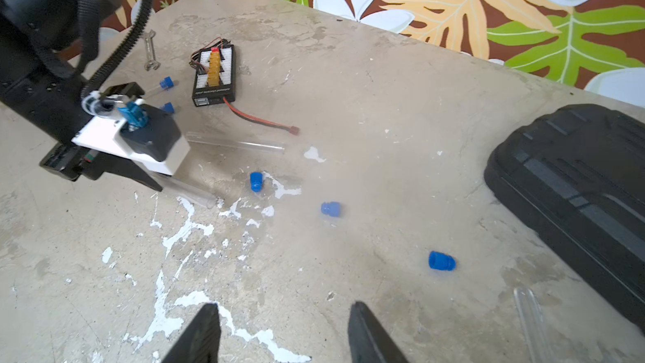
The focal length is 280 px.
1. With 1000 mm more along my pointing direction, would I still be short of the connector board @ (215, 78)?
no
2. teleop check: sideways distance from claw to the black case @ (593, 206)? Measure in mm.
261 mm to the right
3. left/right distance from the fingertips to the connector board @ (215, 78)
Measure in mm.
115 mm to the left
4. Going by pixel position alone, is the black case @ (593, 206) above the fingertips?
yes
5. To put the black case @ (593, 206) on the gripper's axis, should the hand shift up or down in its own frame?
down
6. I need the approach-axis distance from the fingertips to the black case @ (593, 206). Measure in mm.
132 mm
